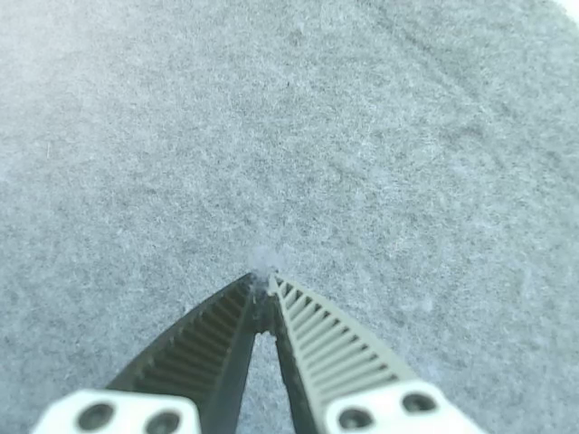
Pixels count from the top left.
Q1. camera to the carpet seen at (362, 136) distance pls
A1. Approximately 18.0cm.

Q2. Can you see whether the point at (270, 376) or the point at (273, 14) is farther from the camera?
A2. The point at (273, 14).

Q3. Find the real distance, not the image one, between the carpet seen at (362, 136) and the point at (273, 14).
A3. Approximately 7.2cm.

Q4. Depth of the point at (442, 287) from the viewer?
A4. Approximately 16.8cm.

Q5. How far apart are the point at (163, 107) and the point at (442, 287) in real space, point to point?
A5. Approximately 14.4cm.

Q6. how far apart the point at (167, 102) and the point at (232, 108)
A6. Approximately 3.0cm.

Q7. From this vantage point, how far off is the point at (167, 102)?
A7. Approximately 18.4cm.

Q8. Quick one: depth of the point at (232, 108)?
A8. Approximately 18.3cm.

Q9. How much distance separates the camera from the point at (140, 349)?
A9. Approximately 16.6cm.

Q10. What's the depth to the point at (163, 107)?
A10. Approximately 18.4cm.

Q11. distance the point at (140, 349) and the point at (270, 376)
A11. Approximately 5.4cm.

